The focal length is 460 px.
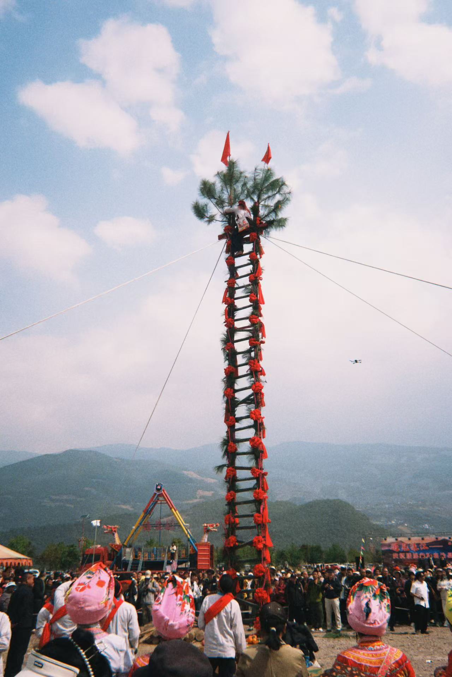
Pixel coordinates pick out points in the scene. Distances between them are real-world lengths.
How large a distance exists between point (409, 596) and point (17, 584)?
11962 millimetres

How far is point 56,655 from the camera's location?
114 inches

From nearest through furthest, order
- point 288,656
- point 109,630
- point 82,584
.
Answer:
point 82,584 < point 288,656 < point 109,630

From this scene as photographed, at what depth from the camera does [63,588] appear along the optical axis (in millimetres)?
6469

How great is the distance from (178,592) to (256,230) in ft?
43.8

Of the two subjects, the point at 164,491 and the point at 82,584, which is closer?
the point at 82,584

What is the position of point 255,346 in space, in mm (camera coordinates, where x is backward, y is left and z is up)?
(-14555, -936, -260)

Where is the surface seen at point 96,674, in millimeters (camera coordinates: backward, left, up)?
(-3025, 841, -2190)

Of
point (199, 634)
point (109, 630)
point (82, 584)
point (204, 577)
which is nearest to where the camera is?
point (82, 584)

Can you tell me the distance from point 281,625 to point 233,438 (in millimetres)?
9069

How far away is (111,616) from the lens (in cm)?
572

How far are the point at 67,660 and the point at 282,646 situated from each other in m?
2.80

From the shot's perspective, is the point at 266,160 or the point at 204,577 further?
the point at 204,577

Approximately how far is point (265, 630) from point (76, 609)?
233 cm

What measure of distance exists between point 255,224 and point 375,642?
1370cm

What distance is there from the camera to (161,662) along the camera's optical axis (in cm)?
245

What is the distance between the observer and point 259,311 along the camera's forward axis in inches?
590

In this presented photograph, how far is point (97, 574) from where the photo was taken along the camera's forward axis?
12.6 feet

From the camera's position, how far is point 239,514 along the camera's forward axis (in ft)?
44.7

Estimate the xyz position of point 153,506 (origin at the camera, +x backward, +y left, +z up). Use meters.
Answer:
(-31.94, 4.99, -11.55)

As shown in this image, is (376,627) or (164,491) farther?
(164,491)

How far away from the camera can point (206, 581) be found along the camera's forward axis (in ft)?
64.6

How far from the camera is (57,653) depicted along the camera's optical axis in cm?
291
